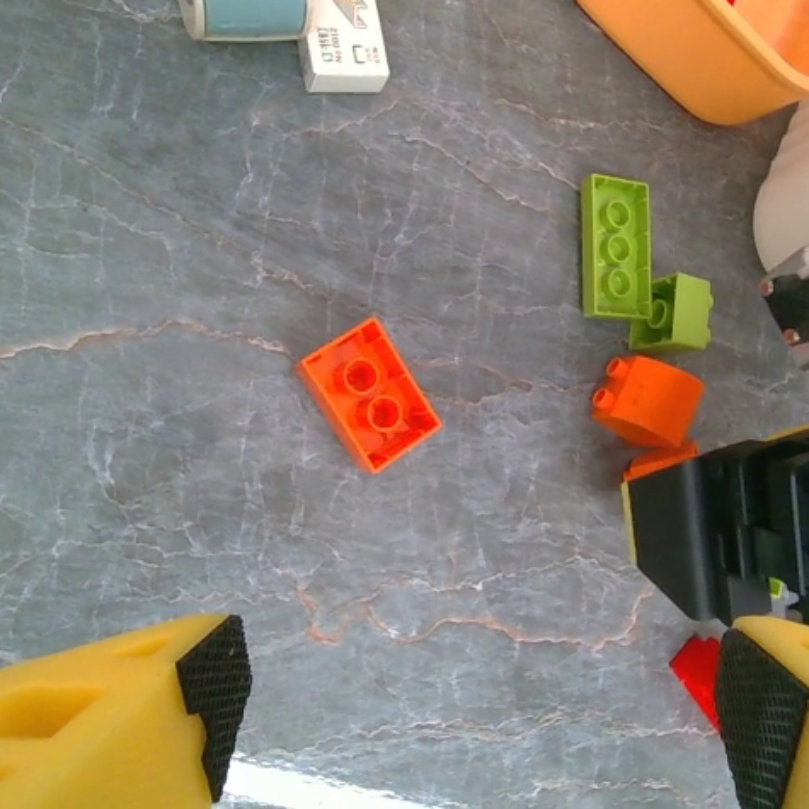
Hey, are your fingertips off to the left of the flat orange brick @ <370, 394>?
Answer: No
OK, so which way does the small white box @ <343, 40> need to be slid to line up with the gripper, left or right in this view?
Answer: right
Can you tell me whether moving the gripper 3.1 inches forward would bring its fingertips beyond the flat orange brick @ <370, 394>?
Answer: No
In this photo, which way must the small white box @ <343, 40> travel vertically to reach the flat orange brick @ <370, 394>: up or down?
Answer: down
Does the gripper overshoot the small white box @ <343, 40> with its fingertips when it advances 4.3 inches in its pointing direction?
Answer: No
